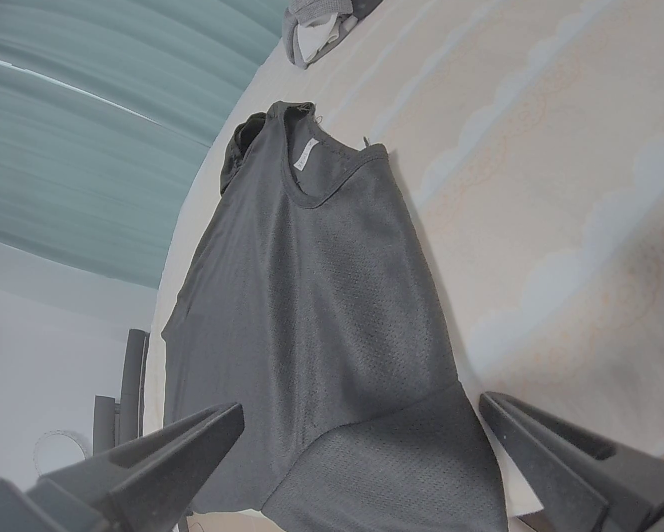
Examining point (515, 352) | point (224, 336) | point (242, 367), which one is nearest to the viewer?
point (515, 352)

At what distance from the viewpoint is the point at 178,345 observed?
1.452ft

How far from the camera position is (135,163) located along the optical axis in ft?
4.863

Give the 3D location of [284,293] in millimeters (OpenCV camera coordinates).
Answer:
(-34, 19, 183)

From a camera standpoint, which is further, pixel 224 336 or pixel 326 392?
pixel 224 336

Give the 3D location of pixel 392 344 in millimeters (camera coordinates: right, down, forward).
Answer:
(25, 33, 105)

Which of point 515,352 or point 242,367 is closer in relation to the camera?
point 515,352

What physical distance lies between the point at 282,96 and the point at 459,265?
0.456m

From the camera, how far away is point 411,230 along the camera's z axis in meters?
0.119

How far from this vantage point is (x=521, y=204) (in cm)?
8.3

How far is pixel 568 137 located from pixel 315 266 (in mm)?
145

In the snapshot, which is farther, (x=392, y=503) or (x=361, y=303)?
(x=361, y=303)

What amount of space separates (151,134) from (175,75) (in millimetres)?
406

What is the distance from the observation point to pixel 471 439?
6.9 centimetres

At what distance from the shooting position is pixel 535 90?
3.34 inches

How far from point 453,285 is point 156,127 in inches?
76.00

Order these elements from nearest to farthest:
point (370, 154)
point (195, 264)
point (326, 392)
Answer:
point (326, 392) → point (370, 154) → point (195, 264)

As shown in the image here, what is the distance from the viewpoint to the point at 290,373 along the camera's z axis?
0.152 metres

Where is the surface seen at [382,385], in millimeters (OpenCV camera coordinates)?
(21, 50, 101)

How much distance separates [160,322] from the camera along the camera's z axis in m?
0.774

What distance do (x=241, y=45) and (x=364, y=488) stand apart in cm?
177.8

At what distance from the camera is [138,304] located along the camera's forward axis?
2.158m

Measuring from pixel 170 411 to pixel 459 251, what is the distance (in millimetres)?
554
